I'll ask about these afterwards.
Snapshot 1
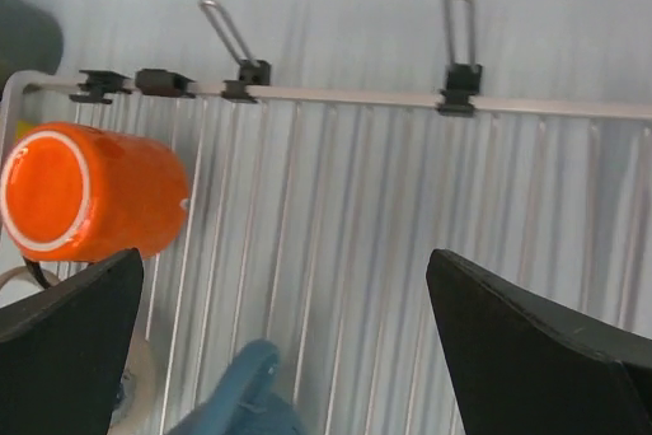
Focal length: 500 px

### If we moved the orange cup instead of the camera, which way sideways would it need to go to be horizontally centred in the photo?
right

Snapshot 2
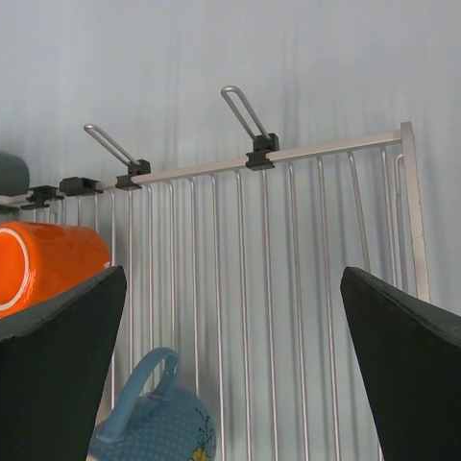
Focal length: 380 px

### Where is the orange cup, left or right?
left

